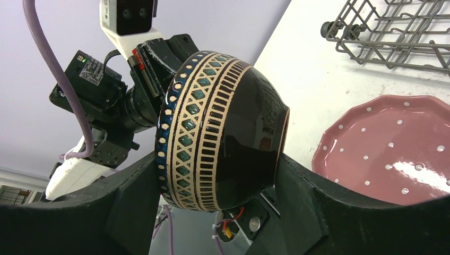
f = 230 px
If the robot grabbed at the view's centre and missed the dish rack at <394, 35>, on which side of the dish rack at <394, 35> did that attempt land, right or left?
left

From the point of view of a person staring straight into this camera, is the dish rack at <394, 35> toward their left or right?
left

